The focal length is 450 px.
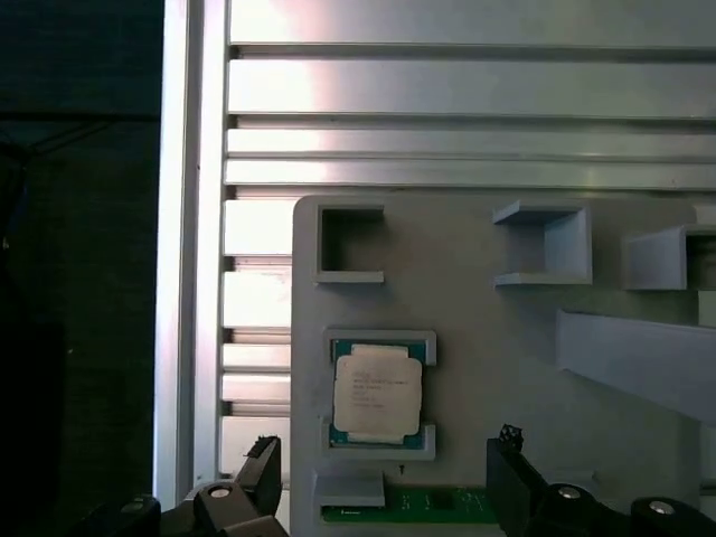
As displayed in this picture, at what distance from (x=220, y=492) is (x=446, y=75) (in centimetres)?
23.0

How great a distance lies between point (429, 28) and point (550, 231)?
5.16 inches

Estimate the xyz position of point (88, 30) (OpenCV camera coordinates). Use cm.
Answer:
(-67.3, -61.3, 110.1)

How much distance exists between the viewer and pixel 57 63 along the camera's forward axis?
3.617 ft

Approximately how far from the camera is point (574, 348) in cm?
22.0

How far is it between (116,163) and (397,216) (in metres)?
1.078

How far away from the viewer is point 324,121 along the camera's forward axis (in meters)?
0.249

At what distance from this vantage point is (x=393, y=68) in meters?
0.246

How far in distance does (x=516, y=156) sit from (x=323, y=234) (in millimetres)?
120

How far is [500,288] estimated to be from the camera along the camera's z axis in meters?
0.235

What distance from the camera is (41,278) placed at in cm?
108.8

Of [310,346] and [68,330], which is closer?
[310,346]

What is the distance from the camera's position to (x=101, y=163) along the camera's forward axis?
109.1 centimetres

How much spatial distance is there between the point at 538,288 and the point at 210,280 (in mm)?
178

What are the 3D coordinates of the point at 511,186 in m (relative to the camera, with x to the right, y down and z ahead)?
(0.086, -0.049, 0.244)

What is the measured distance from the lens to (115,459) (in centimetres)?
106.5

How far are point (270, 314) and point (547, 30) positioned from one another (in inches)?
8.70

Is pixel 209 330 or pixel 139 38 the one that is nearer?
pixel 209 330

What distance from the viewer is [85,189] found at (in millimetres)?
1091

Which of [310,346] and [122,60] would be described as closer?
[310,346]

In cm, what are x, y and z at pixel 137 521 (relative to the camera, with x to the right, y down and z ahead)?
(-4.8, 5.4, 9.6)
